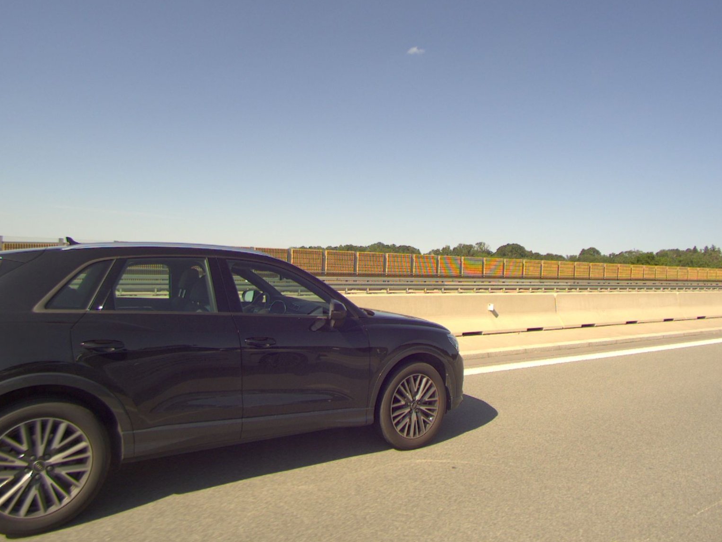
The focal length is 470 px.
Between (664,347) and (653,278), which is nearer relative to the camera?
(664,347)

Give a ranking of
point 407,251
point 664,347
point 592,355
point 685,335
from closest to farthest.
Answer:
point 592,355
point 664,347
point 685,335
point 407,251

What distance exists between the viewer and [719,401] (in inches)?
227

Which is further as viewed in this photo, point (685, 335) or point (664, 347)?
point (685, 335)

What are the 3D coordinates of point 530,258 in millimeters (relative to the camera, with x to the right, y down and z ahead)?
(12068, -876, 34141)

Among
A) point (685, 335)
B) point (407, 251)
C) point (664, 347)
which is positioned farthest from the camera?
point (407, 251)

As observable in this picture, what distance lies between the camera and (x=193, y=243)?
20857 mm

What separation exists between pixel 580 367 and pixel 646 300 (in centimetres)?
833

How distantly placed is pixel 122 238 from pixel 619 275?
38446mm

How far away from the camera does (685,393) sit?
6.05 metres

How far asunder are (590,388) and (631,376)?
4.05 ft

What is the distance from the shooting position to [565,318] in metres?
11.6

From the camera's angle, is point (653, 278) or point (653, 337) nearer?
point (653, 337)

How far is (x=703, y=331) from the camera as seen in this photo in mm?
12434

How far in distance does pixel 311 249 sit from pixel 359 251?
3.00 m

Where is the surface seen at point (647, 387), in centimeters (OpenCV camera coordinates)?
(371, 145, 628)

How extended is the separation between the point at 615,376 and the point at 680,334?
6.53 metres

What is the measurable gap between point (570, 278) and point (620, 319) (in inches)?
1012

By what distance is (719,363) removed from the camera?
8218mm

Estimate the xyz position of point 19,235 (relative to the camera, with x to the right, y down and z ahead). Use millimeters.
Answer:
(-13212, -1333, 17379)

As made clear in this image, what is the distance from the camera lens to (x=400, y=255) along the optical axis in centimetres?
2761

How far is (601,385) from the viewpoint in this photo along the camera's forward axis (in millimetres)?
6273

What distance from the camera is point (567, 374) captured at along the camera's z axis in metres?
6.89
